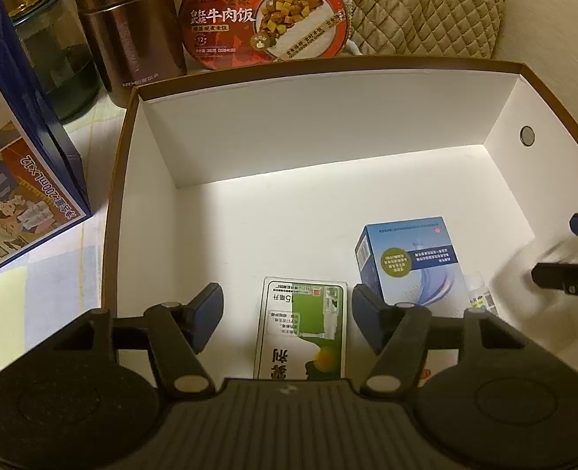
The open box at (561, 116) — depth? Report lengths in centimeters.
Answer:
19.8 cm.
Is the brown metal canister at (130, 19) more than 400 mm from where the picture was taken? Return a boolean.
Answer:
False
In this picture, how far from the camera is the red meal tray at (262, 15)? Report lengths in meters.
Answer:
0.321 m.
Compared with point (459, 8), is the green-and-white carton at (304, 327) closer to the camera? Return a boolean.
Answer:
True
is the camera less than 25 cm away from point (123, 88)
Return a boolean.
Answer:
False
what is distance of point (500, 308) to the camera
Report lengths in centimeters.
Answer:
23.6 cm.
